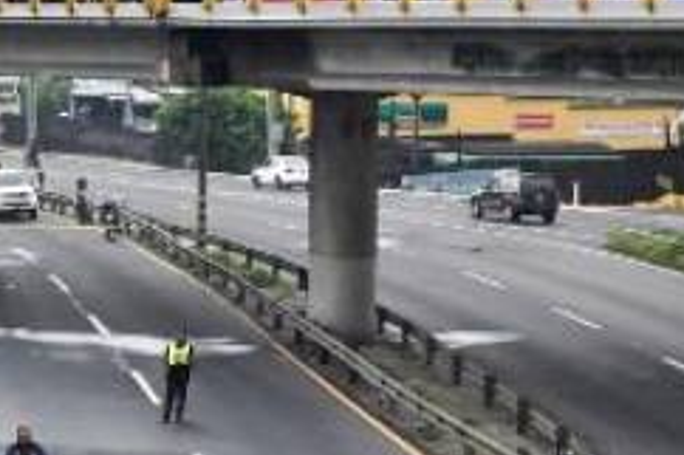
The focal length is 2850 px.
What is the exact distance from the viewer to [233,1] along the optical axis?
172 feet

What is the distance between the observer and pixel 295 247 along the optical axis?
256 feet

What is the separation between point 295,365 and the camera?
49.2 metres

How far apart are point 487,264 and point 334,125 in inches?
758

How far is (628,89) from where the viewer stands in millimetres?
43765

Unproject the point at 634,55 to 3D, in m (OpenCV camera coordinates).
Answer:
(4.46, -2.63, 44.00)

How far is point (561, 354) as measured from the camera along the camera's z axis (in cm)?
5328

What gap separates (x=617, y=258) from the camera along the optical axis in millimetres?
73106

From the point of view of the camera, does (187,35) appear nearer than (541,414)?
No

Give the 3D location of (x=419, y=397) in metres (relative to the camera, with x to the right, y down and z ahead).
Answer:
(1.14, 2.49, 41.98)

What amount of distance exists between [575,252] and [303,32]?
25.7 metres

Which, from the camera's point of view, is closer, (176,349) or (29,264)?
(176,349)

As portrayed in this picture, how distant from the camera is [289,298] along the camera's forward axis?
59571mm

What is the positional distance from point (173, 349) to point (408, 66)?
8.89m

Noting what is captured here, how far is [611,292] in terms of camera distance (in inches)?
2545

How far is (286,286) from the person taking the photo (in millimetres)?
62418

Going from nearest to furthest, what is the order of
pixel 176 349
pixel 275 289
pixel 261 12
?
pixel 176 349
pixel 261 12
pixel 275 289

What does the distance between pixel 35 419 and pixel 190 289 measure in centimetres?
2045

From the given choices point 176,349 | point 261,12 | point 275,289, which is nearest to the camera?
point 176,349

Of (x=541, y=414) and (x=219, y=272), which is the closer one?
(x=541, y=414)

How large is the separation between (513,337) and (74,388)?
12.4 metres

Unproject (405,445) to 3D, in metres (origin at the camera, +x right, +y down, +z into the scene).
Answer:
(0.90, 3.07, 40.32)

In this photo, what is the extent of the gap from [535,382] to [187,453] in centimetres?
1093
